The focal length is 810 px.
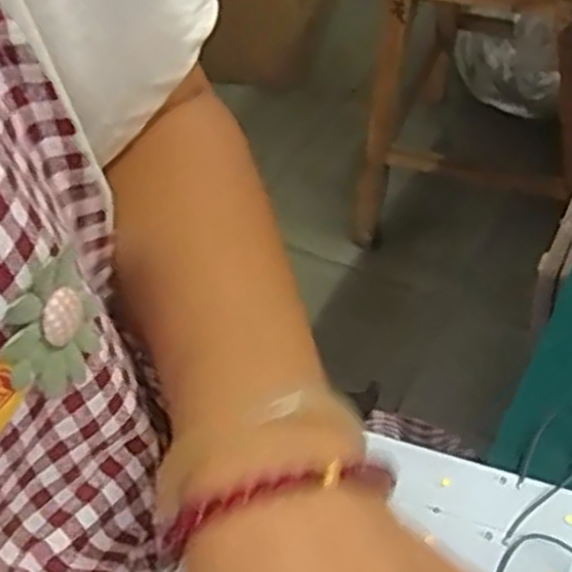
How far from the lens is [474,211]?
1.291 m

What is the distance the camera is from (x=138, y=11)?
281 millimetres

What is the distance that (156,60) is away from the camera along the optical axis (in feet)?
0.956

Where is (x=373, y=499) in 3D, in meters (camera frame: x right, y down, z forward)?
(0.024, 0.058, 0.217)

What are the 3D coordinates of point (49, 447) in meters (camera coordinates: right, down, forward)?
(-0.064, 0.046, 0.242)

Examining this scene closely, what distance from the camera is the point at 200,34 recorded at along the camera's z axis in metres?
0.290

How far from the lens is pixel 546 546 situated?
281 mm

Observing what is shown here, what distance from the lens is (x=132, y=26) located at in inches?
11.19

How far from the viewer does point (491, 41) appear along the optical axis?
1.409 m

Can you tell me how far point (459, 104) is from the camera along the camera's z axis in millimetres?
1550

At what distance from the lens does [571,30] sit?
0.953m
